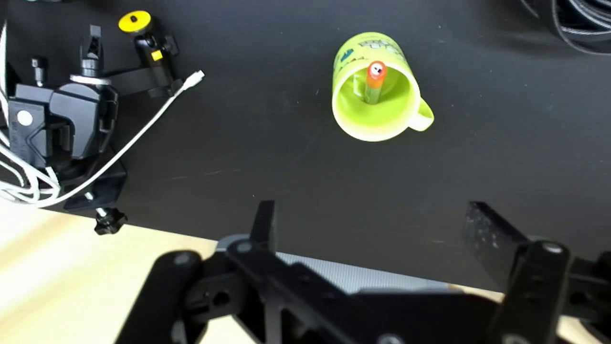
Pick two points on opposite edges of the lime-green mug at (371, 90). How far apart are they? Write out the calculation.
True size ≈ 12.0 cm
Endpoints: (347, 41), (394, 136)
Size in the image = √((394 - 347)² + (136 - 41)²) = 106 px
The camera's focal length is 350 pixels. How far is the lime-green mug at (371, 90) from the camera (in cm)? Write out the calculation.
Distance from the camera = focal length · true size / size in the image = 350 · 12.0 / 106 = 39.6 cm
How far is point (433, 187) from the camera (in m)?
0.529
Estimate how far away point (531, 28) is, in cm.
38.6
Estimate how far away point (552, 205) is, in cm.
53.2
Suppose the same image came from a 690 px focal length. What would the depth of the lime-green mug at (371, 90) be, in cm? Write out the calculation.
Distance from the camera = focal length · true size / size in the image = 690 · 12.0 / 106 = 78.1 cm
